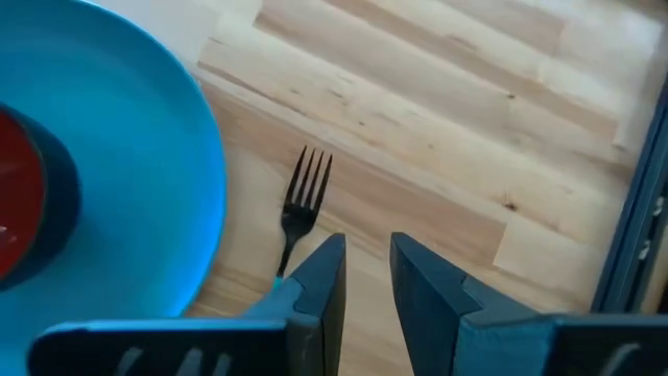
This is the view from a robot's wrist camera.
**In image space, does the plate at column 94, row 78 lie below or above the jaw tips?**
above

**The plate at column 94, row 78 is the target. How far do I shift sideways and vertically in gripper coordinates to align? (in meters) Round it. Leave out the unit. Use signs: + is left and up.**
[0.19, 0.04]

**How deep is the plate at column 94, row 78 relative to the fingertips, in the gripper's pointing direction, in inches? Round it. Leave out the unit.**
6

